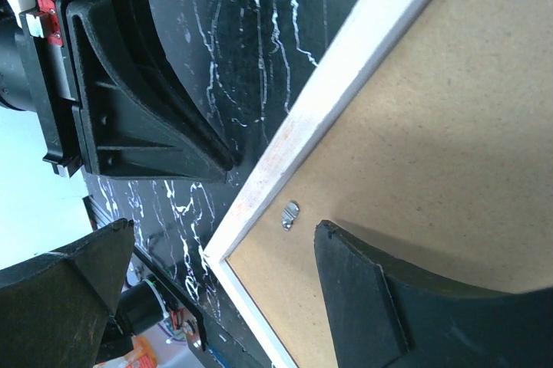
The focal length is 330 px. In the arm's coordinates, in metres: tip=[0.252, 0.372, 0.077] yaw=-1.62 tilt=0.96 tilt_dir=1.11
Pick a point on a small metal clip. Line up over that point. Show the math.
Small metal clip: at (291, 212)
Going straight down, the gripper lands at: (294, 192)
Offset right in the picture ~ -0.001 m
Offset up in the picture ~ -0.014 m
Picture right, in the arm's axes = (cos(yaw), sin(yaw)) = (cos(-1.62), sin(-1.62)) = (-0.049, -0.999)
Picture up, in the arm's axes = (-sin(yaw), cos(yaw)) = (0.999, -0.049)
Move = offset right * picture right + offset up * picture up = -0.001 * (-0.049, -0.999) + (-0.014) * (0.999, -0.049) = (-0.014, 0.002) m
New position = tip + move = (0.252, 0.372) + (-0.014, 0.002) = (0.238, 0.374) m
Distance to move = sqrt((-0.014)**2 + 0.002**2) = 0.014 m
Lined up before moving (within 0.02 m)? 0.014 < 0.02, so yes
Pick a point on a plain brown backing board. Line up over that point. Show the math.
Plain brown backing board: at (431, 172)
Going straight down, the gripper lands at: (294, 192)
Offset right in the picture ~ 0.059 m
Offset up in the picture ~ 0.037 m
Picture right, in the arm's axes = (cos(yaw), sin(yaw)) = (cos(-1.62), sin(-1.62)) = (-0.049, -0.999)
Picture up, in the arm's axes = (-sin(yaw), cos(yaw)) = (0.999, -0.049)
Move = offset right * picture right + offset up * picture up = 0.059 * (-0.049, -0.999) + 0.037 * (0.999, -0.049) = (0.034, -0.061) m
New position = tip + move = (0.252, 0.372) + (0.034, -0.061) = (0.286, 0.311) m
Distance to move = sqrt(0.034**2 + (-0.061)**2) = 0.070 m
Lined up before moving (within 0.02 m)? 0.070 >= 0.02, so no
